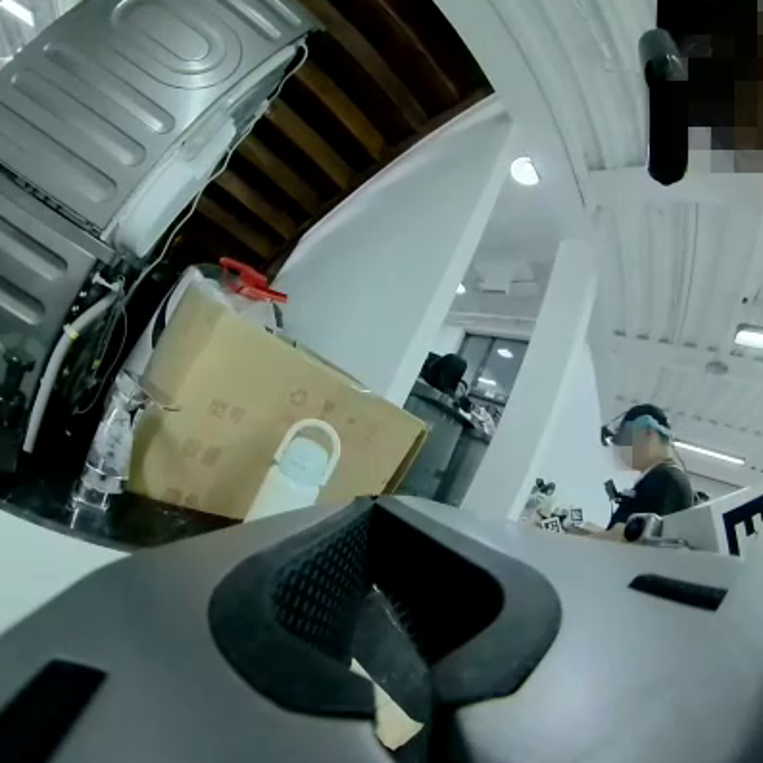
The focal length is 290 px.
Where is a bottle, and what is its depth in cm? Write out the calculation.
Location: (300, 469)
Opposite edges: (273, 465), (320, 488)
Apparent span = sqrt((320 - 273)**2 + (488 - 465)**2) = 52 px
Physical span ~ 7.9 cm
Depth = focal length * physical span / apparent span = 290 * 7.9 / 52 = 44.1 cm
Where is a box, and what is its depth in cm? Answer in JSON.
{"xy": [237, 383], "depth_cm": 41.2}
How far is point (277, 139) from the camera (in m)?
1.482
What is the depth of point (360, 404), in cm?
55.6
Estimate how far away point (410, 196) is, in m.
1.482
